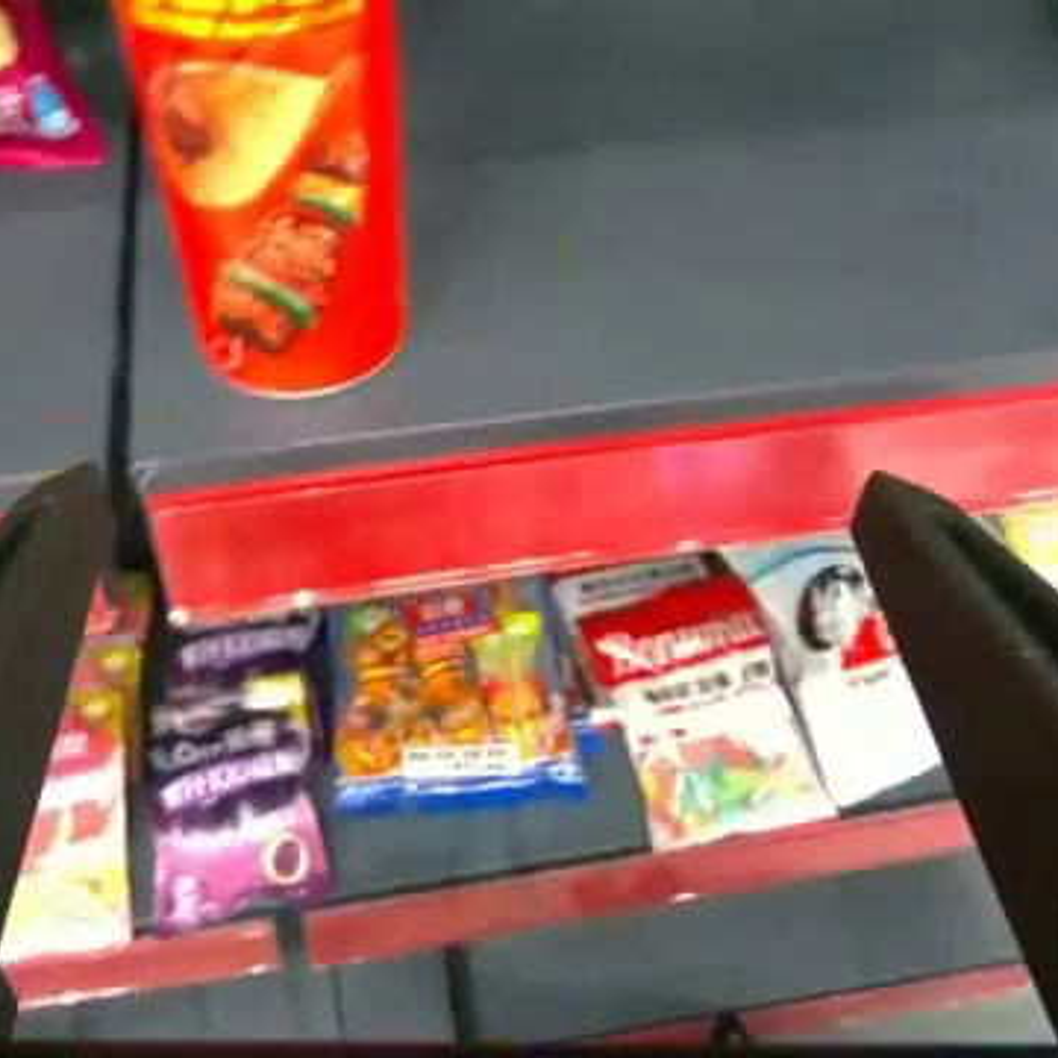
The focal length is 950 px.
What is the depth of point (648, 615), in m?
0.67
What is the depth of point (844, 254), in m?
0.31
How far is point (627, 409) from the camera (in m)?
0.27
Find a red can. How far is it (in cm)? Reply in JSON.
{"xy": [263, 74], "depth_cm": 19.8}
